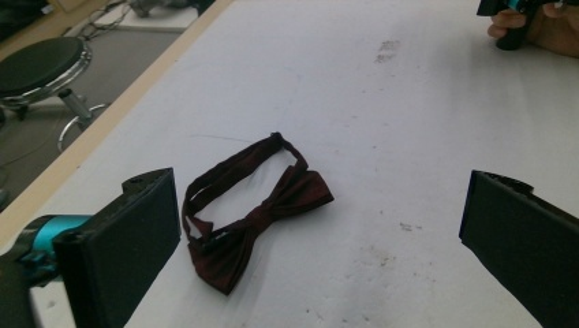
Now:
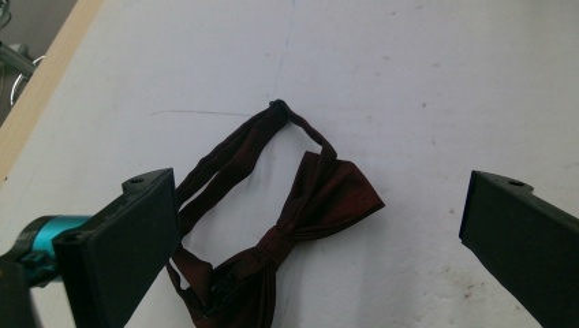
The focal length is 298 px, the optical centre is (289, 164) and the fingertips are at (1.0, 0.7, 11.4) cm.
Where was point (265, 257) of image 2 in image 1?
[250, 221]
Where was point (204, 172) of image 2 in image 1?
[219, 172]
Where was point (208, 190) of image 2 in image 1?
[220, 182]
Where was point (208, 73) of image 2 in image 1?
[234, 114]
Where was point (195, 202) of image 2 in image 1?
[210, 189]
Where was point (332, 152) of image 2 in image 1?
[305, 163]
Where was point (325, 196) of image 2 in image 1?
[295, 188]
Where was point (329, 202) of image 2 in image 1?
[298, 195]
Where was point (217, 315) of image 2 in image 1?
[210, 253]
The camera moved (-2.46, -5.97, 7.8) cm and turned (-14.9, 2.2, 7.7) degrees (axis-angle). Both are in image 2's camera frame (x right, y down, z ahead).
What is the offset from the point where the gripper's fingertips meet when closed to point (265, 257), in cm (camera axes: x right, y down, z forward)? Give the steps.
Same point in image 1: (250, 221)
Lens distortion: small
With the camera's turn undone = (250, 221) rotated by (14.9, -2.2, -7.7) degrees = (242, 149)
Shift in y = 149 - 257 = -108 px
Pixels from centre = 149 - 164 = -15 px
Depth = (focal length × move down - pixels from centre × move ahead) / shift = (298 × (-5.97) - (-15) × 7.8) / (-108) = (-1779.06 - (-117)) / (-108) = -1662.06 / (-108) = 15.4 cm
Right of the camera = (x - centre x) × depth / focal length = (265 - 289) × 15.4 / 298 = -1.2 cm
Down from the camera = (y - centre y) × depth / focal length = (257 - 164) × 15.4 / 298 = 4.8 cm
Offset = (right, down, depth) - fingertips = (-1.2, 4.8, 15.4) - (1.0, 0.7, 11.4) = (-2.2, 4.1, 4.0) cm
If I closed now, would that point be between the fingertips? no
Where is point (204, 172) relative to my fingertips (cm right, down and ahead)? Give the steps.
Same point in image 1: (219, 172)
Lens distortion: small
With the camera's turn undone = (219, 172) rotated by (14.9, -2.2, -7.7) degrees = (201, 104)
Shift in y = 104 - 172 = -68 px
Pixels from centre = 104 - 164 = -60 px
Depth = (focal length × move down - pixels from centre × move ahead) / shift = (298 × (-5.97) - (-60) × 7.8) / (-68) = (-1779.06 - (-468)) / (-68) = -1311.06 / (-68) = 19.3 cm
Right of the camera = (x - centre x) × depth / focal length = (204 - 289) × 19.3 / 298 = -5.5 cm
Down from the camera = (y - centre y) × depth / focal length = (172 - 164) × 19.3 / 298 = 0.5 cm
Offset = (right, down, depth) - fingertips = (-5.5, 0.5, 19.3) - (1.0, 0.7, 11.4) = (-6.5, -0.2, 7.9) cm
If I closed now, would that point be between the fingertips? no
